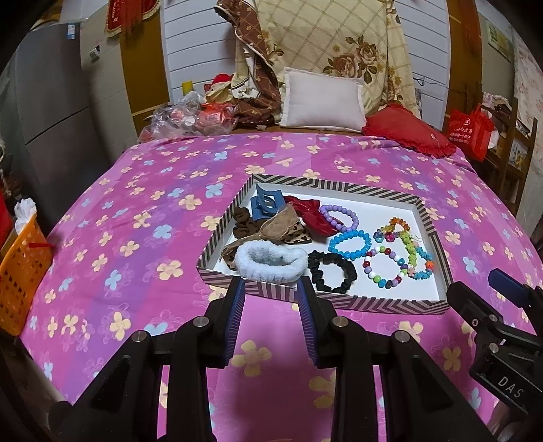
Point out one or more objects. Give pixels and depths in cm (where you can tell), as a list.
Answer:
- red bow (309,213): 29.4 cm
- black scrunchie (333,272): 25.9 cm
- red cushion (407,134): 62.3 cm
- striped shallow box (339,185): 35.9 cm
- red bag (470,131)
- fluffy pale blue scrunchie (268,264)

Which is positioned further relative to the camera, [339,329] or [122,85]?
[122,85]

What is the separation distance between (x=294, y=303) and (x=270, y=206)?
0.172 metres

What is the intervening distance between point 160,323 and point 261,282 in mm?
141

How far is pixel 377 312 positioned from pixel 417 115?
3.751 feet

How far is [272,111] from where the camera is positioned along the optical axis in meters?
0.835

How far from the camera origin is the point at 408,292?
22.3 centimetres

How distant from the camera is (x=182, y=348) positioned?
0.063m

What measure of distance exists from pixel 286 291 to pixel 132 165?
2.158 ft

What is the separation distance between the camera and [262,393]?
0.157m

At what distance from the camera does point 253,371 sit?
0.574 feet

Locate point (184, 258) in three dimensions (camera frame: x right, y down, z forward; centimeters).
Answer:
(-13.1, 4.4, 29.1)

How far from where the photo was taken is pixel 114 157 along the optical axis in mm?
1269

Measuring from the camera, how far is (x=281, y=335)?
0.204 m

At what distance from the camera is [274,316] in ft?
0.730

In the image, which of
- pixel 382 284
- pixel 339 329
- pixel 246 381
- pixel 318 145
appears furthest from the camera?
pixel 318 145

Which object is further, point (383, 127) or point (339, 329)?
point (383, 127)

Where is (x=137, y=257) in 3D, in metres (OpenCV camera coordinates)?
(-0.221, 0.048, 0.292)
